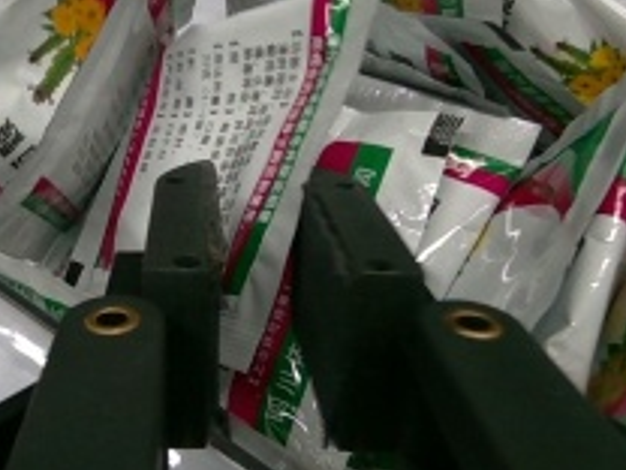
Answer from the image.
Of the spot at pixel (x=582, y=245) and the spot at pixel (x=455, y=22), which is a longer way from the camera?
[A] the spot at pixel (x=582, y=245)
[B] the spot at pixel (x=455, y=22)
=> [B] the spot at pixel (x=455, y=22)
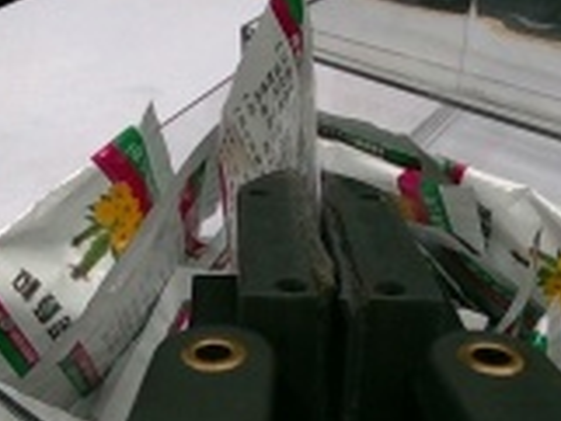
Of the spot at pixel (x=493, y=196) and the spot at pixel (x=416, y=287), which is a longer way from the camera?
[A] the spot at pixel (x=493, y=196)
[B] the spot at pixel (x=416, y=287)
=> [A] the spot at pixel (x=493, y=196)
